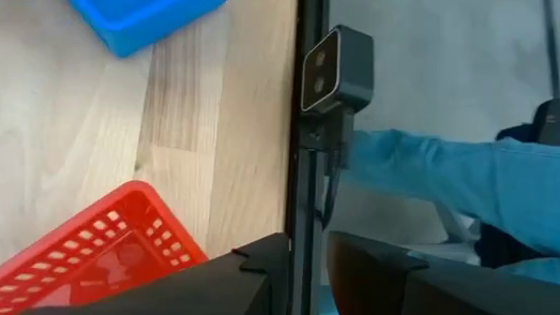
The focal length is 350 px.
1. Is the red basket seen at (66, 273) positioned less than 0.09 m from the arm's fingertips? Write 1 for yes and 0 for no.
0
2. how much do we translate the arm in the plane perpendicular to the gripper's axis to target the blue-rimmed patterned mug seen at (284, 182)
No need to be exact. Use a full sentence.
No blue-rimmed patterned mug in view, so I can't say.
